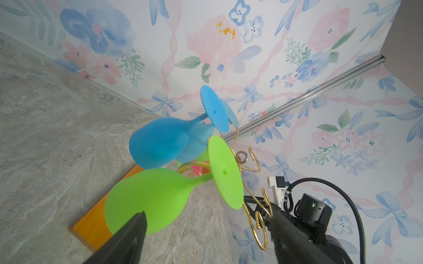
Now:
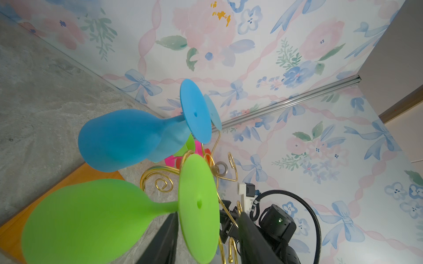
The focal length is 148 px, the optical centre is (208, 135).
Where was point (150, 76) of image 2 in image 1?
[172, 94]
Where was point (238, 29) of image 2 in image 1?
[244, 39]
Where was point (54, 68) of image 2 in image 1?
[102, 100]
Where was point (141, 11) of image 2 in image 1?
[162, 44]
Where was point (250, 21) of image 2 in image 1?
[253, 30]
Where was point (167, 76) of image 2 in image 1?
[186, 92]
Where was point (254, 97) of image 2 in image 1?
[270, 97]
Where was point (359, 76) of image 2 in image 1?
[382, 56]
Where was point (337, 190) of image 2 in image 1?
[380, 180]
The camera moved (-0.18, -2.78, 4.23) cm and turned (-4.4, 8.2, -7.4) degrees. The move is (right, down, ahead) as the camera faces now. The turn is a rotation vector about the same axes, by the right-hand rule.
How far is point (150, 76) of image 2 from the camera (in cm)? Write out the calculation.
In image 1: (172, 94)
Lens distortion: small
With the camera's turn undone = (172, 94) rotated by (4.4, -8.2, 7.4) degrees = (154, 73)
Disparity in x = 154 − 150 = 4 px, too small to triangulate
Depth by eye ≈ 53.1 cm
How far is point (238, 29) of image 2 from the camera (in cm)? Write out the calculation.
In image 1: (244, 39)
Lens distortion: small, but non-square pixels can throw off triangulation
Depth by eye ≈ 44.6 cm
